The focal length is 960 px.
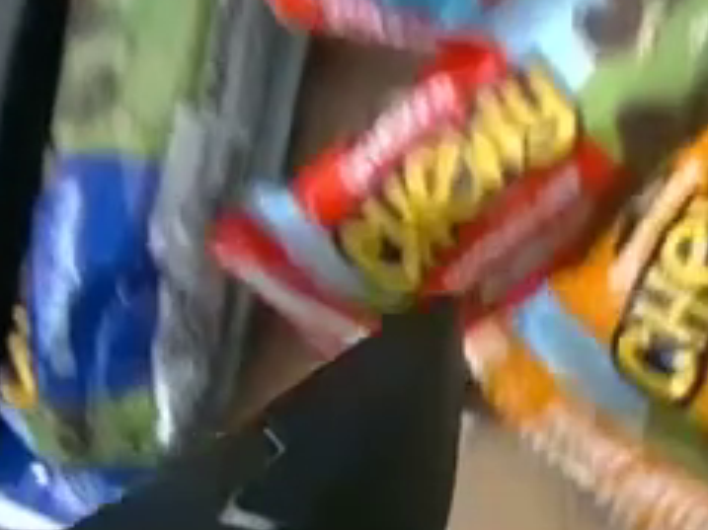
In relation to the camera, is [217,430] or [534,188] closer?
[534,188]

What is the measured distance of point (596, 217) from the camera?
10.6 cm

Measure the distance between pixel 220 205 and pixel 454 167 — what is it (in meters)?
0.03

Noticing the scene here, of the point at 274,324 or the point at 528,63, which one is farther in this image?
the point at 274,324

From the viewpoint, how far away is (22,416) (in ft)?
0.42

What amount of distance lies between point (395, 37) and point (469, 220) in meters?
0.02

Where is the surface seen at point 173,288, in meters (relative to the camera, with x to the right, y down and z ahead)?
(-0.021, 0.002, 0.122)

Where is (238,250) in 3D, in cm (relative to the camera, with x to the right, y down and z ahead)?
(-1.3, -0.2, 12.0)

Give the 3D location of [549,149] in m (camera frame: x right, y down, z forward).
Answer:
(0.022, -0.013, 0.105)

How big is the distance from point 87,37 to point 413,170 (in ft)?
0.15

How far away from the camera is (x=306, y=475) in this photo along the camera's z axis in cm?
6.9

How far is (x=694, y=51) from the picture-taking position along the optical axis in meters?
0.10

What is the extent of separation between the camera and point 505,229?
10.8 centimetres

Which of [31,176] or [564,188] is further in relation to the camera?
[31,176]

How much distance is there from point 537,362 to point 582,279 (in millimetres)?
11

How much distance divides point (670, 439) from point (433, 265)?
0.108 feet

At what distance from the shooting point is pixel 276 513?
0.212 feet

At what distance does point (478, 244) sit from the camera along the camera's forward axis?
11.0 cm

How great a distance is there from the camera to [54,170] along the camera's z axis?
0.409 feet

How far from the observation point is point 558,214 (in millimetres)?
107
